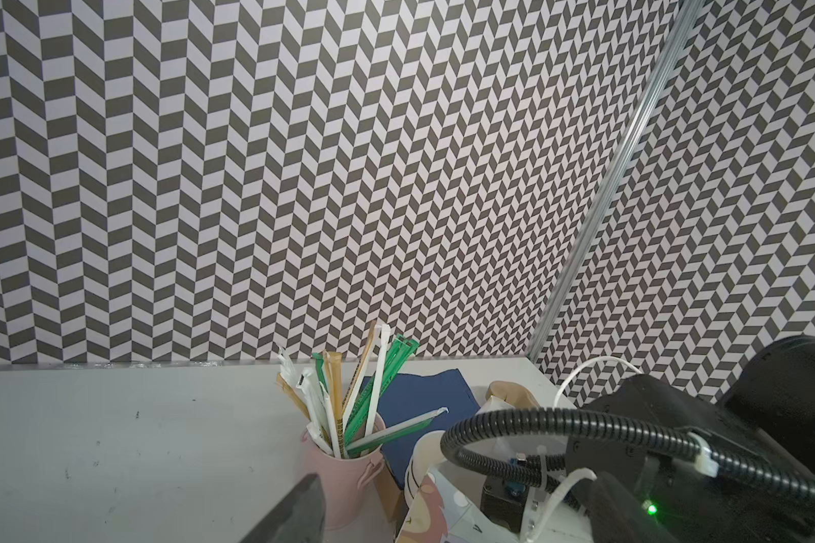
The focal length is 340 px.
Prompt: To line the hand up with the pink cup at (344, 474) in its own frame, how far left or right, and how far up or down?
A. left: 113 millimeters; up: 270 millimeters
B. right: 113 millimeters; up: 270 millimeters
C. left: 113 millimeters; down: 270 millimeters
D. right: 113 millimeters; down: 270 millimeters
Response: C.

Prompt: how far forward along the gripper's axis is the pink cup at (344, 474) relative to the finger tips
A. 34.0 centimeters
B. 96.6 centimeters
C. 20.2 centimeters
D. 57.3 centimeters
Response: C.

